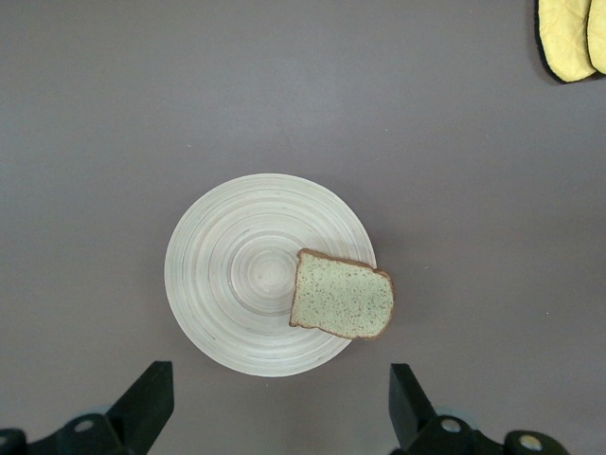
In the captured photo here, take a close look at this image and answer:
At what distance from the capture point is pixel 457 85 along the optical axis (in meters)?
0.510

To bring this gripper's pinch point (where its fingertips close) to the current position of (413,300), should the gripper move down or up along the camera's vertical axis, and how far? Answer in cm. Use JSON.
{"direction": "down", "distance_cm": 4.5}

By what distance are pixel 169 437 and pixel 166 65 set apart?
577mm

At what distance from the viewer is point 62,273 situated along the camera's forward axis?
54.9 cm

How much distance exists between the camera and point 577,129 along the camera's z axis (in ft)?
1.702

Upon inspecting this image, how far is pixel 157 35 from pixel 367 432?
0.680 metres

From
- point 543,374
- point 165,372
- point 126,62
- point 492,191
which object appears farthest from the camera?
point 543,374

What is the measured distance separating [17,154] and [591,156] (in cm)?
82.2

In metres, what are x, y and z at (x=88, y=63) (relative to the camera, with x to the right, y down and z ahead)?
(-0.298, -0.229, 0.498)

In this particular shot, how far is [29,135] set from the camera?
0.513m

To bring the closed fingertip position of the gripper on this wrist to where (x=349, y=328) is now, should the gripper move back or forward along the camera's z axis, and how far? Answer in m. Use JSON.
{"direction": "forward", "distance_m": 0.349}

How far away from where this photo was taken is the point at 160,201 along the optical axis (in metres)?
0.534

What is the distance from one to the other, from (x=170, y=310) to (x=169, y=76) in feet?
1.121

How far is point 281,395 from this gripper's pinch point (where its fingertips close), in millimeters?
474

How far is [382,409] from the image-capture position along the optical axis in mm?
597

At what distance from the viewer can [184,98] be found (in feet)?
1.668

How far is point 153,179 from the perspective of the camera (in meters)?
0.528

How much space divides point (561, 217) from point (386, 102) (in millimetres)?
313

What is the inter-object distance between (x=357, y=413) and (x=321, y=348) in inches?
5.93

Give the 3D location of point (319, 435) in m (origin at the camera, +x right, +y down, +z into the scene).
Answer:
(0.023, 0.338, 0.604)

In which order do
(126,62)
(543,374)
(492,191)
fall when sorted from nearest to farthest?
(126,62) → (492,191) → (543,374)

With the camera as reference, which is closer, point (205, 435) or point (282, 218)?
point (282, 218)

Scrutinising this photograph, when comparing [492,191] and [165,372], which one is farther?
[492,191]

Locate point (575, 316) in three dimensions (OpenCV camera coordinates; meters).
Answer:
(0.423, 0.133, 0.572)

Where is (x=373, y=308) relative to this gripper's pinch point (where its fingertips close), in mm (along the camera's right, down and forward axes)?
(102, 43, 336)

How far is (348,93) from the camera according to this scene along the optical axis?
51.1 centimetres
